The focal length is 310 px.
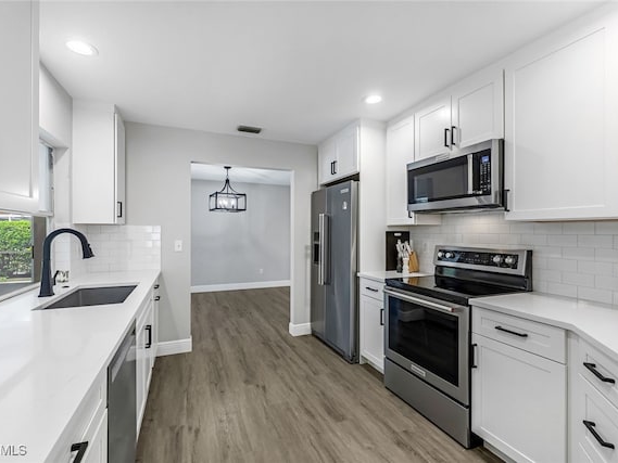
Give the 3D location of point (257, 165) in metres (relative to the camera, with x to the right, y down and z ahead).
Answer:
(-0.62, -0.80, 3.71)

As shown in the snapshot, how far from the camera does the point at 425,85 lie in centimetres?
240

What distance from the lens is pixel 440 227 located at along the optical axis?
2.93 m

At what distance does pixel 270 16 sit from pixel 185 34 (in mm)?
516

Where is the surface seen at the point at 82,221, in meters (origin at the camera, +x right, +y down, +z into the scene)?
(-1.92, -0.08, 2.57)

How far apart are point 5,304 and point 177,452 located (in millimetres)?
1293

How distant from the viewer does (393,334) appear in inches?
99.3

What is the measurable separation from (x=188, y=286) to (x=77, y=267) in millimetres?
1028

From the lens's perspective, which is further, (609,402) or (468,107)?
(468,107)

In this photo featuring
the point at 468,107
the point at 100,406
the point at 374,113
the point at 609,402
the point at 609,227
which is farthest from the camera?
the point at 374,113

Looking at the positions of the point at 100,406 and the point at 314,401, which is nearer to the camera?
the point at 100,406

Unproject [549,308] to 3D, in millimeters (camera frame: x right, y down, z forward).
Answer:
(1276, 410, 1700)

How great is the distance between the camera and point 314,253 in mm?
3831

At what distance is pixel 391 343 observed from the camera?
2.54m

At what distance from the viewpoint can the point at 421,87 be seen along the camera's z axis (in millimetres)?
2432

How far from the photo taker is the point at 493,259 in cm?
235

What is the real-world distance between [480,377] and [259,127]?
288 cm

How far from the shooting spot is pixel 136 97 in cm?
251

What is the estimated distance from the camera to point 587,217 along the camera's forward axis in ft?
5.30

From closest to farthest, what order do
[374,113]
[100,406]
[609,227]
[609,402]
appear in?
1. [100,406]
2. [609,402]
3. [609,227]
4. [374,113]

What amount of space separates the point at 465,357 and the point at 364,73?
198 centimetres

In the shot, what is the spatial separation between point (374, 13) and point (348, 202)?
5.71 ft

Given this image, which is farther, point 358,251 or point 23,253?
point 358,251
